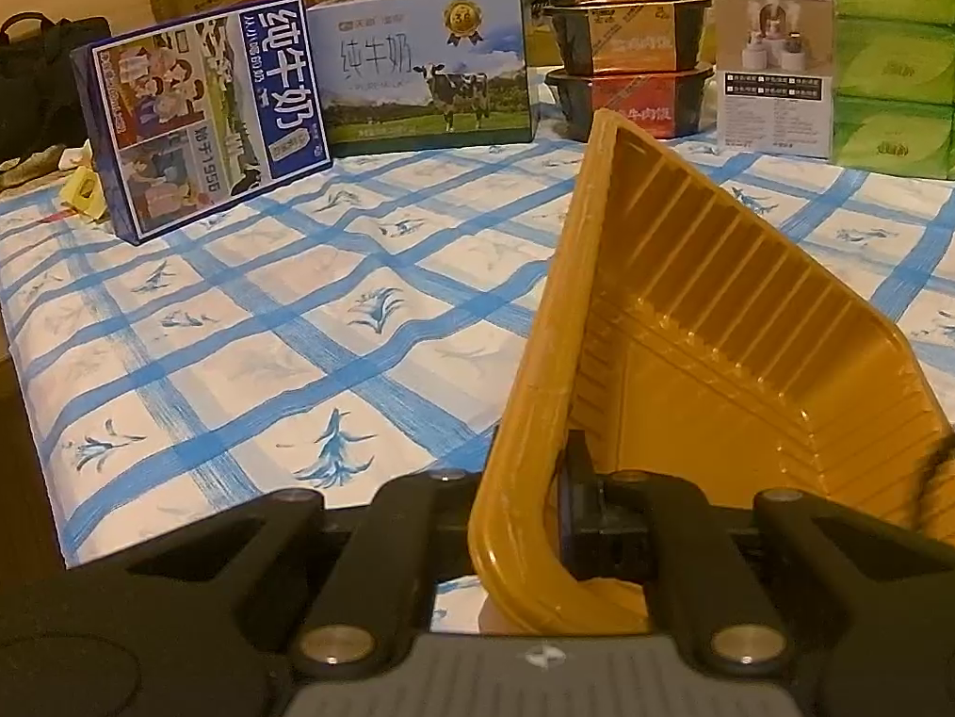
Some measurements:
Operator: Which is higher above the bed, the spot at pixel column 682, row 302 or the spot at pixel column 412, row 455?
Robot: The spot at pixel column 682, row 302
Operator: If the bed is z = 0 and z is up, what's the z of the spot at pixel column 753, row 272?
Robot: About 7.5 centimetres
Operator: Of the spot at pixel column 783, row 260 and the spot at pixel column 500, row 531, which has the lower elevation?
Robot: The spot at pixel column 783, row 260
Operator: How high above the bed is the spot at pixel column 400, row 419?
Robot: About 0.0 centimetres
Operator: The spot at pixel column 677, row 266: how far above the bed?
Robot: About 8.2 centimetres
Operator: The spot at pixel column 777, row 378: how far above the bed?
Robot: About 1.8 centimetres
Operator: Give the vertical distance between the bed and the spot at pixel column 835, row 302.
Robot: About 5.6 centimetres
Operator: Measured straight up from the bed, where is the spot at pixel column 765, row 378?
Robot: About 1.9 centimetres
